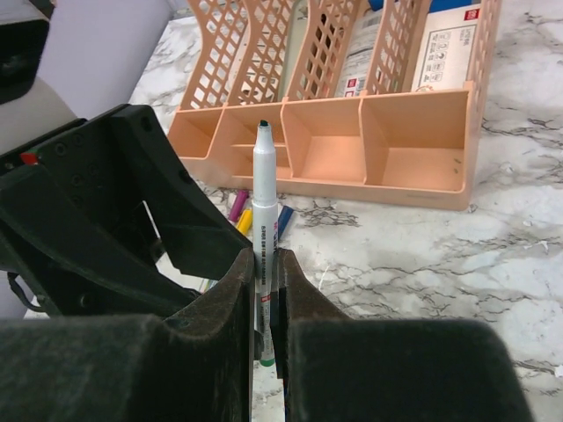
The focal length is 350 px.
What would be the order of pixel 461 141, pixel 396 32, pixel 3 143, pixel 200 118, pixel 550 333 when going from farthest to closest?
pixel 200 118 > pixel 396 32 > pixel 461 141 > pixel 550 333 > pixel 3 143

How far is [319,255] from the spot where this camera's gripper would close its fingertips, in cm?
21.8

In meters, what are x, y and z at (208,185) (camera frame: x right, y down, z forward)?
(-0.102, -0.037, 0.477)

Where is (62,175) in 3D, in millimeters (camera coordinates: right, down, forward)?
(-92, -16, 144)

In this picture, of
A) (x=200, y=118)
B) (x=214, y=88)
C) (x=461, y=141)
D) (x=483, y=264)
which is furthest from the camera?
(x=214, y=88)

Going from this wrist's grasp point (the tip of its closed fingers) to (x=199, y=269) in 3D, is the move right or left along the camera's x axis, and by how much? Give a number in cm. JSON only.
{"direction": "left", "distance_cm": 4.2}

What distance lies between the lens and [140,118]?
0.551 feet

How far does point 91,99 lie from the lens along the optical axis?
2.176ft

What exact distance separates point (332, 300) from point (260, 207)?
23.3 cm

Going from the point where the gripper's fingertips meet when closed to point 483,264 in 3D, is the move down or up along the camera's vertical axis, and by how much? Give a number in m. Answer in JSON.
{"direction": "down", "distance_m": 0.024}

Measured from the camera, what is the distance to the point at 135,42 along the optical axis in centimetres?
70.2

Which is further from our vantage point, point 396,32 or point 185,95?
point 185,95

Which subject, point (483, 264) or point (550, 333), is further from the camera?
point (483, 264)

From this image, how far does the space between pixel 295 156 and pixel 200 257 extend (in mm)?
192

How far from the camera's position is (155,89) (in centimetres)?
65.0

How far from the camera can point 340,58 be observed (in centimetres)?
41.5

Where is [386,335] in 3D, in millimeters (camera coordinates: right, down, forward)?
(10, 12, 33)

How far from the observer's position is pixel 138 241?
7.37 inches

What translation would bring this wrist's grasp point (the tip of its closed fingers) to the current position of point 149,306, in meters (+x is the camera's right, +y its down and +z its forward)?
(-0.052, 0.023, 0.002)

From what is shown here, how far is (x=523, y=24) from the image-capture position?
0.333m

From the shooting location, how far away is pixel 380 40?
0.307 meters

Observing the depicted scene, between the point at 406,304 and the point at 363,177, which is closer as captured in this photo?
the point at 406,304

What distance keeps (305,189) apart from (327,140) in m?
0.058

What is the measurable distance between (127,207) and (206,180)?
0.278 meters

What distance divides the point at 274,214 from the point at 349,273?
0.224m

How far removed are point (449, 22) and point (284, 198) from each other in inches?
9.57

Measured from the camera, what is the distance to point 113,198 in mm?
170
